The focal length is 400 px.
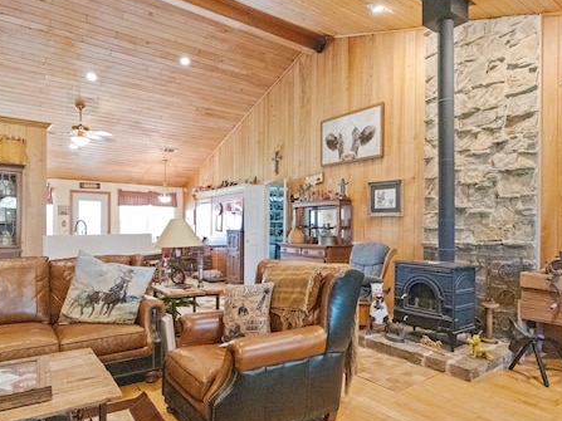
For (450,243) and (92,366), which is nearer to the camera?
(92,366)

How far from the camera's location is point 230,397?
1.95m

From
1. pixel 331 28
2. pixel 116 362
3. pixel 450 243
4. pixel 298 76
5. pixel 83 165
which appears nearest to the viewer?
pixel 116 362

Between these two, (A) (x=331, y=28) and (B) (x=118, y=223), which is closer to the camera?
(A) (x=331, y=28)

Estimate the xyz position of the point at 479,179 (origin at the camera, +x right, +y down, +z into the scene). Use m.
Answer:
(2.01, -0.31, 4.02)

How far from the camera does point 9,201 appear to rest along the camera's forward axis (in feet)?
15.1

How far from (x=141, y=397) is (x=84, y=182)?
8.38 metres

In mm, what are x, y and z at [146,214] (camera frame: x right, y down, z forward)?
(-3598, 117, 10909)

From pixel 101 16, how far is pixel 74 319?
166 inches

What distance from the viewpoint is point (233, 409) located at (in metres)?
1.96

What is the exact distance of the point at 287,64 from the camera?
6.99 m

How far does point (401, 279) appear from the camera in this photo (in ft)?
12.6

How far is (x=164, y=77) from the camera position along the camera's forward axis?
262 inches

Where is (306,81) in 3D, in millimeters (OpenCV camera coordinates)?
(418, -2093, 6645)

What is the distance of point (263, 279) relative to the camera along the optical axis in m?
2.89

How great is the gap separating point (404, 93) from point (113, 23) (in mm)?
3913

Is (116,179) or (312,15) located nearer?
(312,15)

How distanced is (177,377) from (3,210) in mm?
3510

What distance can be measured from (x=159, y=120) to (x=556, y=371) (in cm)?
709

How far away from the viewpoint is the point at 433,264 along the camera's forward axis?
11.8ft

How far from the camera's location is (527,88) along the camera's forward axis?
377cm

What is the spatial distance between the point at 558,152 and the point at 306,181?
11.6ft

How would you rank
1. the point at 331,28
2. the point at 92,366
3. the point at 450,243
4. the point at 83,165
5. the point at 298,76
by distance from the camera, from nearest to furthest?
the point at 92,366
the point at 450,243
the point at 331,28
the point at 298,76
the point at 83,165
